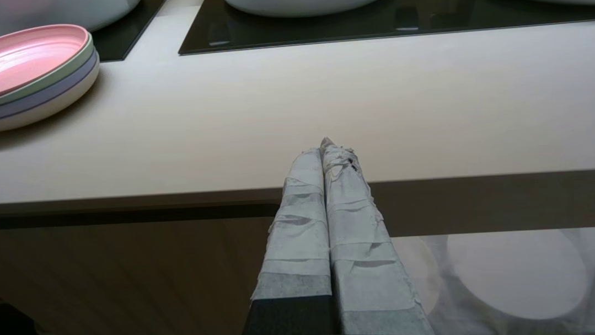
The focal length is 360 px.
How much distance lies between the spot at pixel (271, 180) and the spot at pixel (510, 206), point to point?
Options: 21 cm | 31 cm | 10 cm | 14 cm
21 cm
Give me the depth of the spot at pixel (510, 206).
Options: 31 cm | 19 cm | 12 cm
31 cm
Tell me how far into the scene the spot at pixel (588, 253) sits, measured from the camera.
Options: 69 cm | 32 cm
69 cm
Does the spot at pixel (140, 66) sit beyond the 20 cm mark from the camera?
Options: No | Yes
Yes
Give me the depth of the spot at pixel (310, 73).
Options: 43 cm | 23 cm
43 cm
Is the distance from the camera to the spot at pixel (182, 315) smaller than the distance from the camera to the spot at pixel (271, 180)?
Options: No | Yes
No
